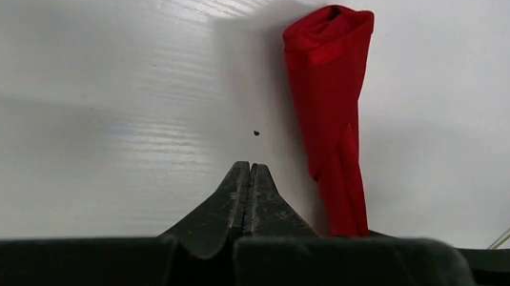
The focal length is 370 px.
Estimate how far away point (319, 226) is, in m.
0.307
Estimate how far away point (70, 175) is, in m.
0.191
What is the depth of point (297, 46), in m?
0.188
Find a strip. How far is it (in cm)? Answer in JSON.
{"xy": [331, 98], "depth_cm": 20.0}
